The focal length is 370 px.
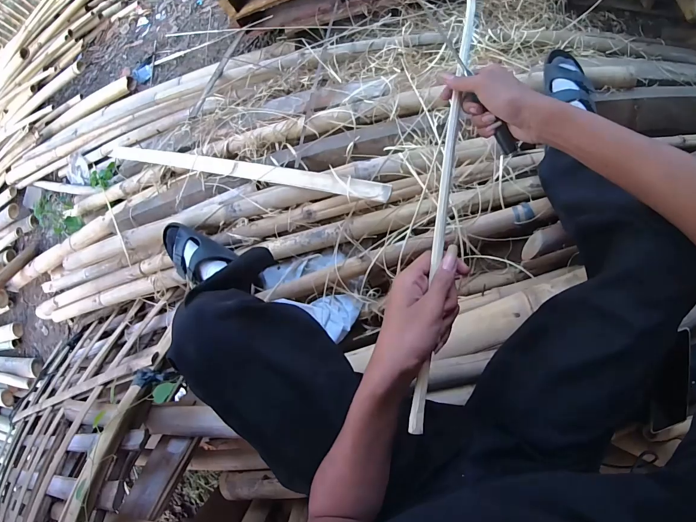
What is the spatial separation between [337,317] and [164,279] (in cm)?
48.1

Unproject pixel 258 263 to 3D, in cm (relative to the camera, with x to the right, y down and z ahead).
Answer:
(-16.8, 0.4, 67.4)

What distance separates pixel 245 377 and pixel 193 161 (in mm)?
721

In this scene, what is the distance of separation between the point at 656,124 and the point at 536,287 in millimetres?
581

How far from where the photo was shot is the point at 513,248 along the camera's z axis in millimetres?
713

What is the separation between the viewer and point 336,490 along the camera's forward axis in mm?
333

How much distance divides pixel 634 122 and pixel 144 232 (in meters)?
1.24

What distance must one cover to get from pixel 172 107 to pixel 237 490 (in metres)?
1.16

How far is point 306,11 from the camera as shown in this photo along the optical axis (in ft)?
3.37

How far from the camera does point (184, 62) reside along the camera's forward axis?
1.29 m

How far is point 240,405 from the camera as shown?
0.35m

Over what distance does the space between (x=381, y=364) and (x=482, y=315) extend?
0.27 metres

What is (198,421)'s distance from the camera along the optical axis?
21.73 inches

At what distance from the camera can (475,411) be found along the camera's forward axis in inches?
16.23

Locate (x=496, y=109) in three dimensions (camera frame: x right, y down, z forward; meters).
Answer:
(0.148, -0.155, 0.328)

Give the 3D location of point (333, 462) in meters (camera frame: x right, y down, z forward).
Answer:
(-0.021, 0.211, 0.345)

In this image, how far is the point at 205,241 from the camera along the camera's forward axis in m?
0.75

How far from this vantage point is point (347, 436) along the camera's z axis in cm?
33.7
